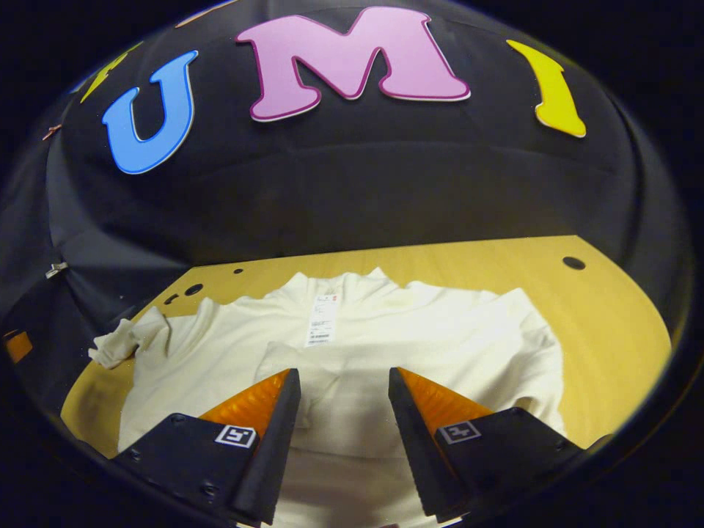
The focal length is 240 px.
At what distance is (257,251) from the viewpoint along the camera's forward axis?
0.526 meters

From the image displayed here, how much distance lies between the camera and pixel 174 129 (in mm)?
275

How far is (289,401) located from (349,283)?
0.277m

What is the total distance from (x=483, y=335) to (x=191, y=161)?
571 millimetres

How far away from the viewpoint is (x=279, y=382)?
12.3 centimetres

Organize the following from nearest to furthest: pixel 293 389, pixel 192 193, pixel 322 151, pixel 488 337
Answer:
pixel 293 389, pixel 488 337, pixel 322 151, pixel 192 193

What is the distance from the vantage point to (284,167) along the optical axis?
369mm

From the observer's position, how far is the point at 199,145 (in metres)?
0.321

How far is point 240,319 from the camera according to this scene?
0.323m

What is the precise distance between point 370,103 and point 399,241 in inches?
12.24

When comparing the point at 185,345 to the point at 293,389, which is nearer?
the point at 293,389

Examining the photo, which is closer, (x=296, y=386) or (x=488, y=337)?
(x=296, y=386)

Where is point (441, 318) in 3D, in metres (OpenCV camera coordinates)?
(0.110, 0.074, 0.265)

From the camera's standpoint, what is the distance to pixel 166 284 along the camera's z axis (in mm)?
615

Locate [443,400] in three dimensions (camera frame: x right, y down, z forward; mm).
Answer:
(48, 77, 95)

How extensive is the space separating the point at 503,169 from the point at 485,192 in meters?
0.069

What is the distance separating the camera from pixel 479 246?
44.2cm

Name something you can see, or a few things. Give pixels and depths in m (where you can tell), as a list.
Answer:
- cream long-sleeved garment [433, 345]: 0.226 m
- wooden table [602, 308]
- paper tag [322, 321]: 0.302 m
